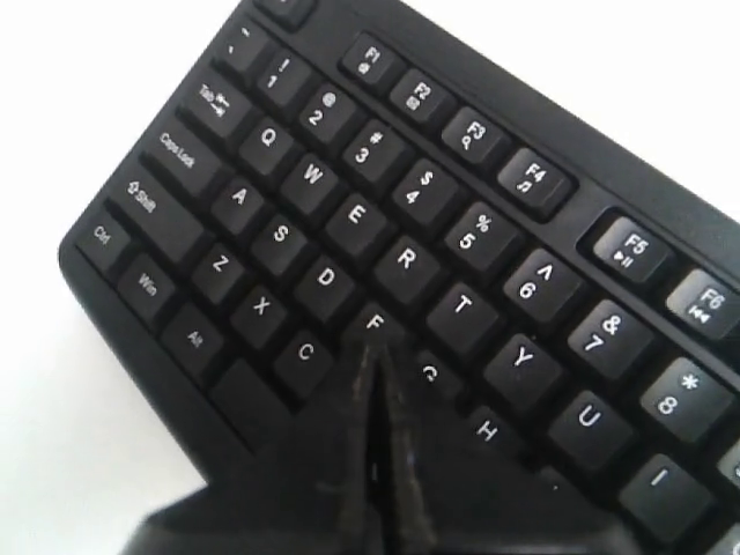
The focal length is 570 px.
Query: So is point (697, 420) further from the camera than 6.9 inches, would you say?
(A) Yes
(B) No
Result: (B) No
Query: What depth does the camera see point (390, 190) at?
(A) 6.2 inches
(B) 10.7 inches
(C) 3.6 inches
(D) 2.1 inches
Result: (A) 6.2 inches
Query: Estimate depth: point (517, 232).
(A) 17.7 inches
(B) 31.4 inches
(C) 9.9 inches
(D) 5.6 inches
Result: (D) 5.6 inches
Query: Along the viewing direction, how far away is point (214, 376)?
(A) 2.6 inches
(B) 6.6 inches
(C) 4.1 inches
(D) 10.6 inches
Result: (B) 6.6 inches
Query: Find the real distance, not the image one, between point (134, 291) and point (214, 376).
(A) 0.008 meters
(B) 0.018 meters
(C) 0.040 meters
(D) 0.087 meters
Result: (C) 0.040 meters
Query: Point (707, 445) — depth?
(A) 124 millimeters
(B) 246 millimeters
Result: (A) 124 millimeters
